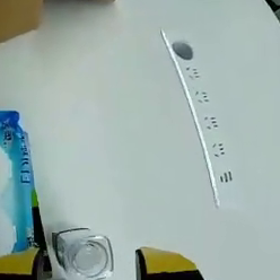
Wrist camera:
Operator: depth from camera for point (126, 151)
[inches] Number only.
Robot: 11.0
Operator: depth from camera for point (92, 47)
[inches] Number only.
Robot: 12.0
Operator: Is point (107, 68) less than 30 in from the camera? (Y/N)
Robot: Y
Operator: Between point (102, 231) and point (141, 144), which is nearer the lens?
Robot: point (102, 231)
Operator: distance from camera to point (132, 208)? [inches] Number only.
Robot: 10.4
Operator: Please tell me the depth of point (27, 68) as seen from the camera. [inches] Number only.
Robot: 10.1
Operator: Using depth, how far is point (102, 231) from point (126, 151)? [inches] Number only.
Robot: 3.8
